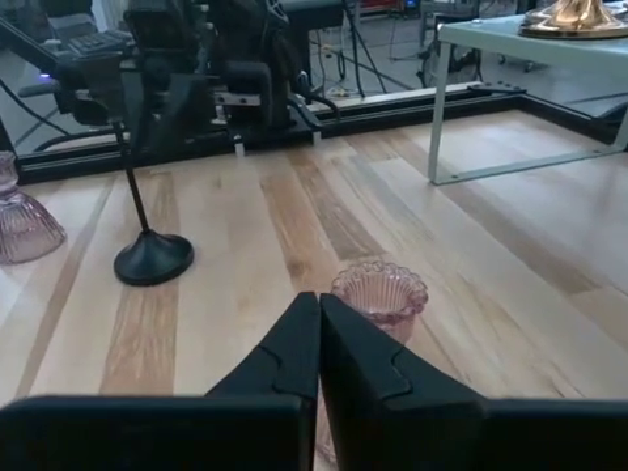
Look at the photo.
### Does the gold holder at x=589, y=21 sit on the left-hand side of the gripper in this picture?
no

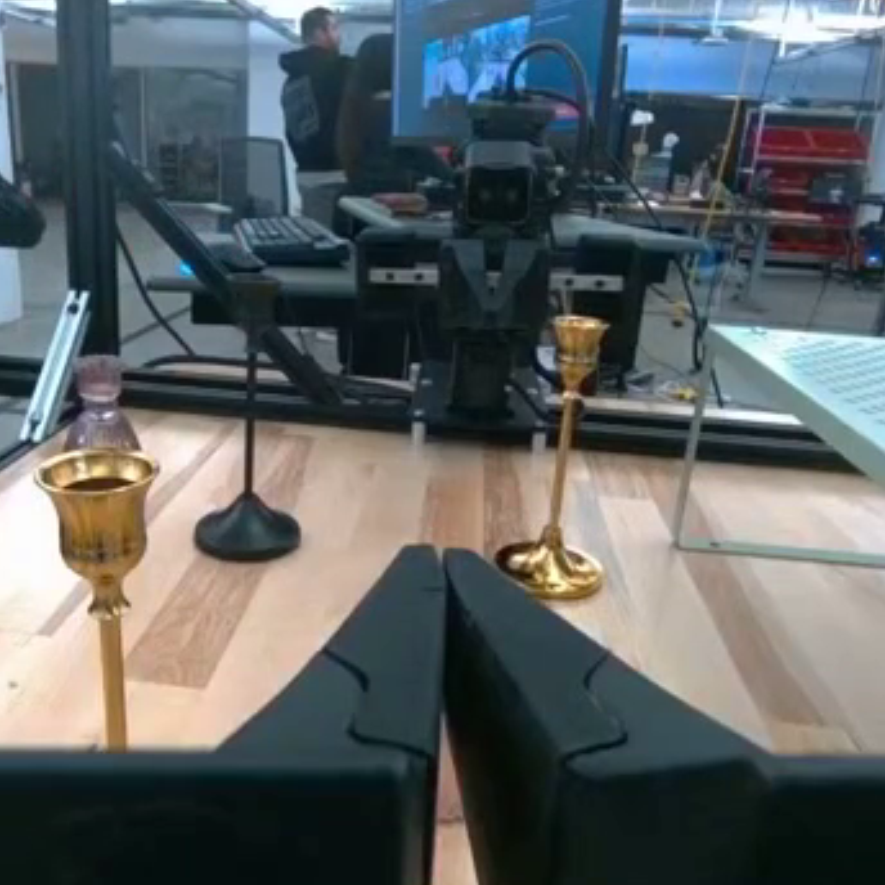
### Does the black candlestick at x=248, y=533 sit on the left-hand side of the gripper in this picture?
yes

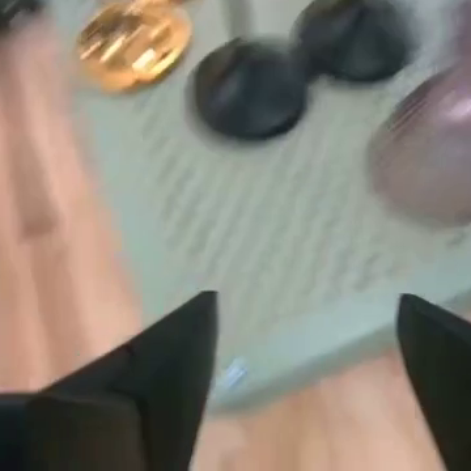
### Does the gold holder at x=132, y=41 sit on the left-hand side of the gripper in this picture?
yes

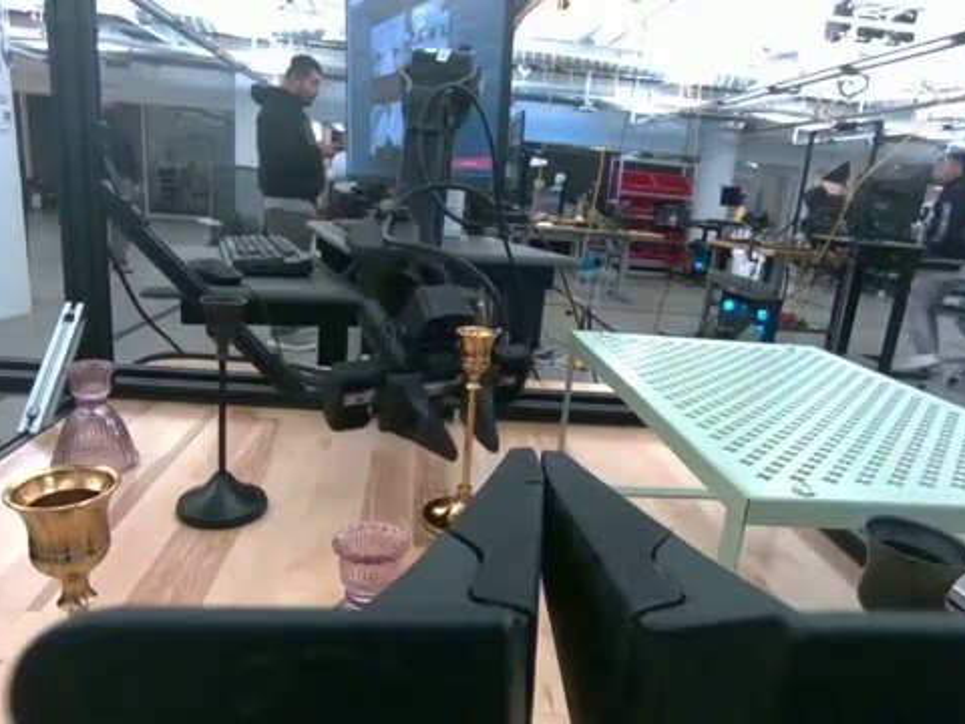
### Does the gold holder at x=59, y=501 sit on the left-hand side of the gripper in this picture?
yes

